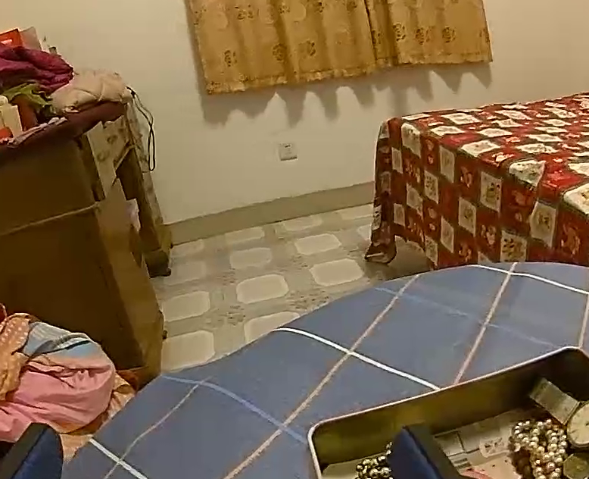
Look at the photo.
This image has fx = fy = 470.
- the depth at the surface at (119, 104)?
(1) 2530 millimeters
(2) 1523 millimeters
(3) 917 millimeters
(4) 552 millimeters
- (2) 1523 millimeters
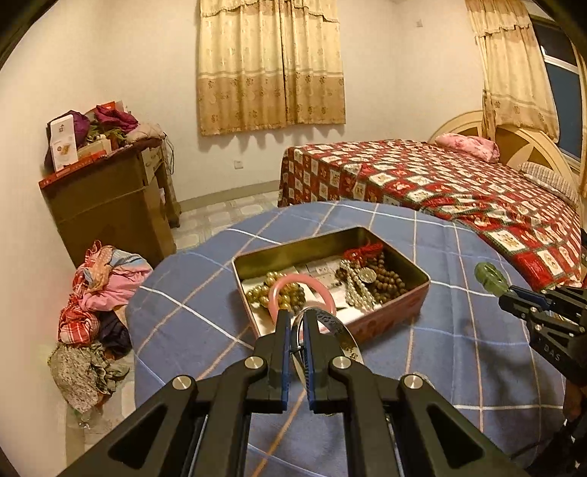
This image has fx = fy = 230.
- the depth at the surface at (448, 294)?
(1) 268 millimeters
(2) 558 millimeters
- (1) 268 millimeters
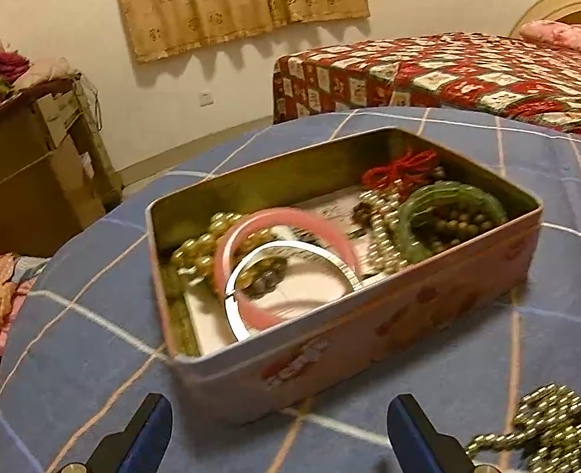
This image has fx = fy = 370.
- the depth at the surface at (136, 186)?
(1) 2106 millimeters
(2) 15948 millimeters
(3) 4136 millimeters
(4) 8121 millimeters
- (1) 2106 millimeters
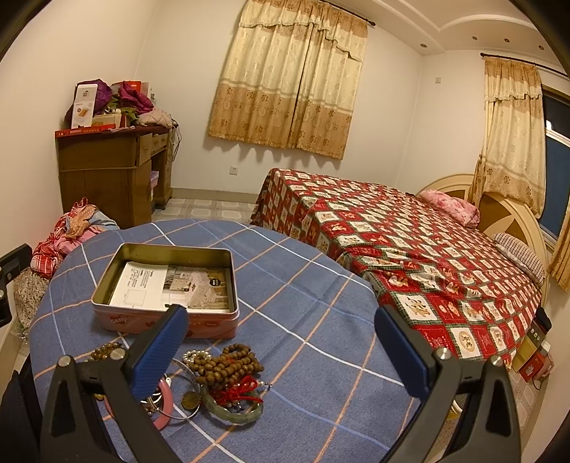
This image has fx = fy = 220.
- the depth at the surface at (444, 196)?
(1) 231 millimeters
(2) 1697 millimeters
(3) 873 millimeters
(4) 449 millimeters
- (2) 1697 millimeters
